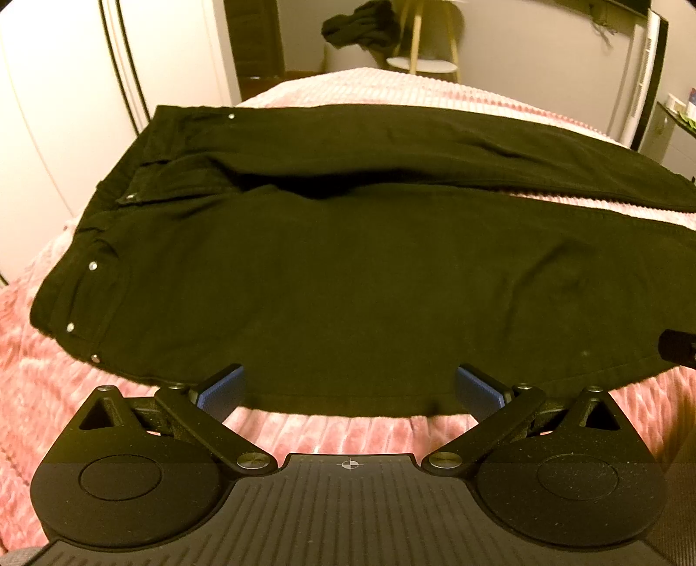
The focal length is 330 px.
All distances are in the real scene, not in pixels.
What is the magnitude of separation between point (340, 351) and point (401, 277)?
7.6 cm

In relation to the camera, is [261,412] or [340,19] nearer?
[261,412]

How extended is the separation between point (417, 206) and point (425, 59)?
5.873 ft

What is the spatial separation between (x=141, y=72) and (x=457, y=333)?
4.442 ft

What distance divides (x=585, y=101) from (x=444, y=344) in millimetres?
1993

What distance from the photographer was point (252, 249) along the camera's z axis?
26.8 centimetres

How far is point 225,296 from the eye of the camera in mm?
238

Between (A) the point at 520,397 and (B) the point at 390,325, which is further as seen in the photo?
(B) the point at 390,325

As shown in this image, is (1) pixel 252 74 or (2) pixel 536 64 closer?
(2) pixel 536 64

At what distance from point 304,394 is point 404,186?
0.743 ft

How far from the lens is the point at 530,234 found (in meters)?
0.271

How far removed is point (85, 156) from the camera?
2.654 feet

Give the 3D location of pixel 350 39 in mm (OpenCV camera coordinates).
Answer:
(0, -1433, 1469)

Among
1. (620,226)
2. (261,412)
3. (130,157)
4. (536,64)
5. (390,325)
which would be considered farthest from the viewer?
(536,64)

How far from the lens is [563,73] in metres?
1.234

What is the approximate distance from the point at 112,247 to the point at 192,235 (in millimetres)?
92

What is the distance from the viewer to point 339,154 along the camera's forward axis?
344mm

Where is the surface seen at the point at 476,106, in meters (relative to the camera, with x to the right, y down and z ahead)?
(0.227, -0.329, 0.488)

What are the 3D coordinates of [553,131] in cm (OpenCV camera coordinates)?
(33.7, -26.3, 41.7)

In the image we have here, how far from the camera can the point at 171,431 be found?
0.083 m

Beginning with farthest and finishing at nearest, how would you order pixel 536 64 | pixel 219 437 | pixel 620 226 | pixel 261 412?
1. pixel 536 64
2. pixel 620 226
3. pixel 261 412
4. pixel 219 437

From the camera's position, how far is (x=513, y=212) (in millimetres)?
292

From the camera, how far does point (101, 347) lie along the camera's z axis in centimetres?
21.1
